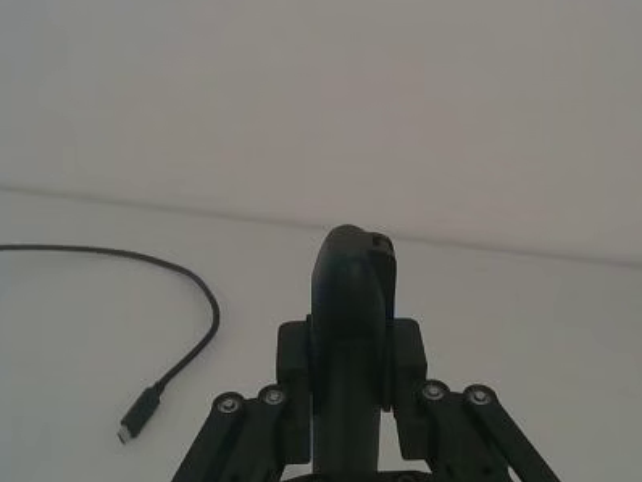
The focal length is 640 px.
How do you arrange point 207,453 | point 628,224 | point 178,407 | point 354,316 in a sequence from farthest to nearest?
point 628,224
point 178,407
point 354,316
point 207,453

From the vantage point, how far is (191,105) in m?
0.57

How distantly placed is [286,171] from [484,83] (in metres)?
0.19

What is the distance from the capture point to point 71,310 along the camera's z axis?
0.41 m

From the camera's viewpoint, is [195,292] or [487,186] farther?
[487,186]

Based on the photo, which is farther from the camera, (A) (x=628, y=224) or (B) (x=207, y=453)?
(A) (x=628, y=224)

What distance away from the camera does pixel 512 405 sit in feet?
1.13

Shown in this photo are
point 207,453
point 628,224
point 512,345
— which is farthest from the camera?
point 628,224

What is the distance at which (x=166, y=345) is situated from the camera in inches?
14.84

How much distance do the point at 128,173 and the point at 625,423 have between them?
1.581 feet

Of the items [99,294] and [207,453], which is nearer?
[207,453]

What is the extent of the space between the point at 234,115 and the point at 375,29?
147 millimetres

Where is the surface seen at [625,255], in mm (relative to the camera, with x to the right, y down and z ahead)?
(253, 12, 526)

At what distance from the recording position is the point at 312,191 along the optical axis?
22.78 inches

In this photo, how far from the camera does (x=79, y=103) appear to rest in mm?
602

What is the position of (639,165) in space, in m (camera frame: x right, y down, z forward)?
(0.252, -0.060, 0.496)

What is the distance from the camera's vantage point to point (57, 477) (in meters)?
0.30

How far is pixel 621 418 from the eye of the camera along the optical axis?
0.34 metres

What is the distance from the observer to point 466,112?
1.685 ft

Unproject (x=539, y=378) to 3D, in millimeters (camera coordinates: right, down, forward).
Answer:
(125, 78, 363)

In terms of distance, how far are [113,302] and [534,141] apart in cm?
34.4

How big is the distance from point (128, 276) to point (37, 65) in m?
0.28

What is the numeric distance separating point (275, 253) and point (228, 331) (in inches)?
3.65
